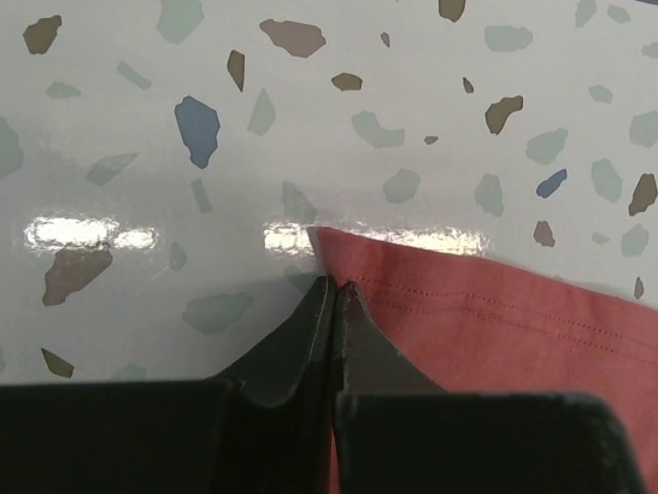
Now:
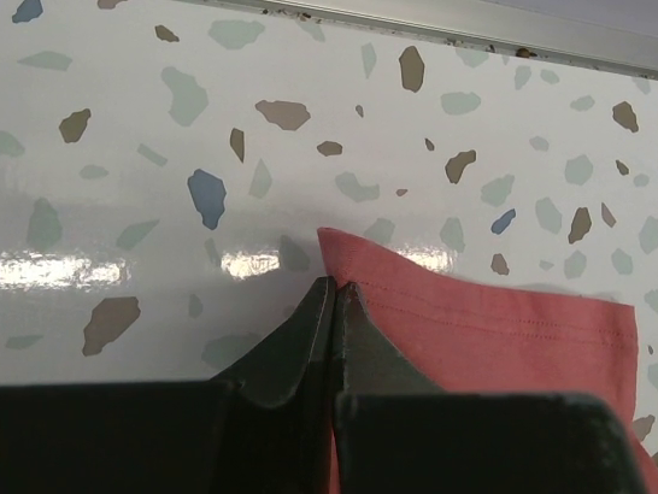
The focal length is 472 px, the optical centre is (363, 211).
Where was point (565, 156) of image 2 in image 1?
[631, 111]
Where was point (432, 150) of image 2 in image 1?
[470, 92]
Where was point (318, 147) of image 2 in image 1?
[333, 80]
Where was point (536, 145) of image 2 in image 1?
[597, 95]
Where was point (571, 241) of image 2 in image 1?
[632, 213]
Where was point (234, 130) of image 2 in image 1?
[233, 53]
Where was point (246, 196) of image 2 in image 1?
[244, 132]
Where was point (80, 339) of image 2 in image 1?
[40, 285]
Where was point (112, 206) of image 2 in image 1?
[84, 133]
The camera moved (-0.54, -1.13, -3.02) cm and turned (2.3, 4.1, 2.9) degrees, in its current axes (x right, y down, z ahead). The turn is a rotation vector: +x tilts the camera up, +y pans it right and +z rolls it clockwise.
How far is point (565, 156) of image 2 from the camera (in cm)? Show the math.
In image 1: (631, 111)
Lens distortion: small
Without the rotation = (631, 111) rotated by (-2.3, -4.1, -2.9) degrees = (582, 122)
Shift in y = 122 - 156 = -34 px
Pixels from centre = 122 - 211 = -89 px
Depth = (focal length * move down - pixels from centre * move ahead) / shift = (472 * (-1.13) - (-89) * (-3.02)) / (-34) = (-533.36 - 268.78) / (-34) = -802.14 / (-34) = 23.6 cm
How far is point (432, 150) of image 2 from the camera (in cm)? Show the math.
In image 1: (470, 92)
Lens distortion: small
Without the rotation = (470, 92) rotated by (-2.3, -4.1, -2.9) degrees = (429, 109)
Shift in y = 109 - 150 = -41 px
Pixels from centre = 109 - 211 = -102 px
Depth = (focal length * move down - pixels from centre * move ahead) / shift = (472 * (-1.13) - (-102) * (-3.02)) / (-41) = (-533.36 - 308.04) / (-41) = -841.4 / (-41) = 20.5 cm
